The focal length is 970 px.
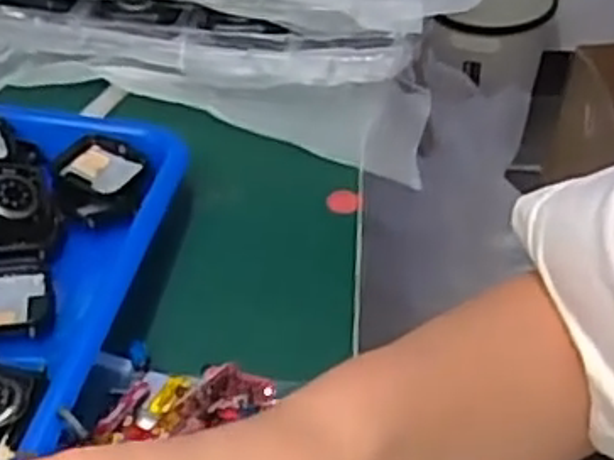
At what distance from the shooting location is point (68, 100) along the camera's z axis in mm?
543

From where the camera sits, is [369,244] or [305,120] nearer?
[305,120]

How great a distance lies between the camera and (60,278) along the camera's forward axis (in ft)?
1.417

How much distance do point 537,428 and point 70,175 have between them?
24.9 centimetres

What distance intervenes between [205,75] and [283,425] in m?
0.304

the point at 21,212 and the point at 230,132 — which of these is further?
the point at 230,132

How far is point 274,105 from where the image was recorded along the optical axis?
514 mm

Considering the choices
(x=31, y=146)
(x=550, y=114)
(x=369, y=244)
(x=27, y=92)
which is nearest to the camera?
(x=31, y=146)

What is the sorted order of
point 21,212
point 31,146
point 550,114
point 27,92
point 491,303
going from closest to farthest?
point 491,303 → point 21,212 → point 31,146 → point 27,92 → point 550,114

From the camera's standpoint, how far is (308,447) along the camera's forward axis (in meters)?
0.256

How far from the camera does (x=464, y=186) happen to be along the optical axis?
88.5 centimetres

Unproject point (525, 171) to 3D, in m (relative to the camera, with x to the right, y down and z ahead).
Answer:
(0.291, -0.078, 1.306)

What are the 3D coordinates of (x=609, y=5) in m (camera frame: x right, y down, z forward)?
(0.400, -0.296, 1.302)

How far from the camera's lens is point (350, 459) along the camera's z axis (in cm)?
26.1

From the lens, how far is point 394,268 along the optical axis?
835mm

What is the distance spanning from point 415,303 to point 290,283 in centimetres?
37.8

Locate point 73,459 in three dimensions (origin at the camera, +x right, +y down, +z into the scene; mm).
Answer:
(-56, 55, 228)

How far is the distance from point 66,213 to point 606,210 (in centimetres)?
24.7

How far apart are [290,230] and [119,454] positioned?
0.845 feet

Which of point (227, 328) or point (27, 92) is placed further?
point (27, 92)

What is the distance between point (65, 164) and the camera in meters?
0.471

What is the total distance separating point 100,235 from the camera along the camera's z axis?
0.452m

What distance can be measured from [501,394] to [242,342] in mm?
173
